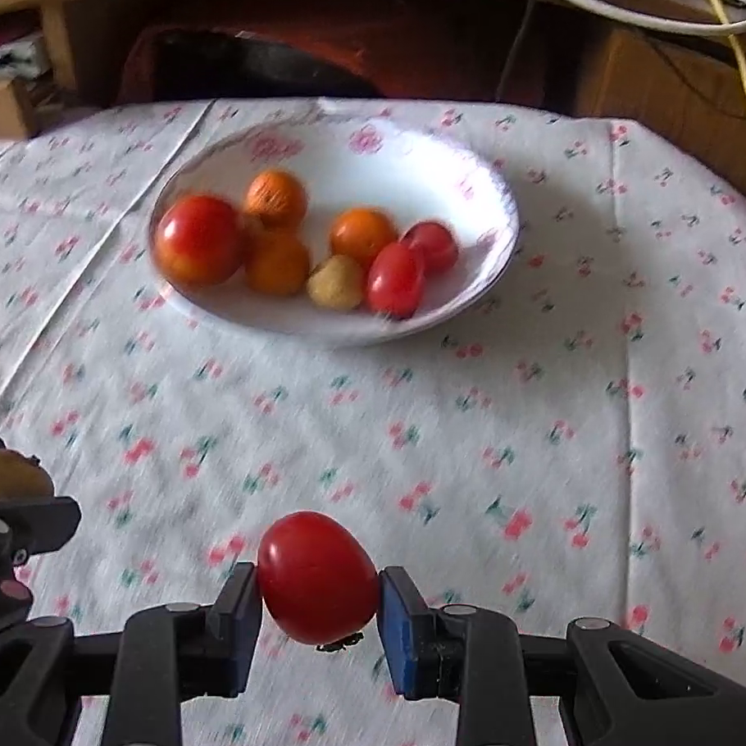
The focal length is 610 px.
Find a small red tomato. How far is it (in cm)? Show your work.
Pixel: (396, 274)
Edge pixels: (368, 271), (422, 287)
Size in pixels = √((422 − 368)² + (287 − 271)²) = 56 px
Real size ≈ 2.5 cm
Distance from the camera = focal length × real size / size in pixels = 610 × 2.5 / 56 = 27.2 cm
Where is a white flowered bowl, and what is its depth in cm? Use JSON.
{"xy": [410, 174], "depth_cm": 32.7}
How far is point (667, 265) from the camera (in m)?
0.30
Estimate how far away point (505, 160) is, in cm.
34.5
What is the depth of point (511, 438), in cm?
25.1
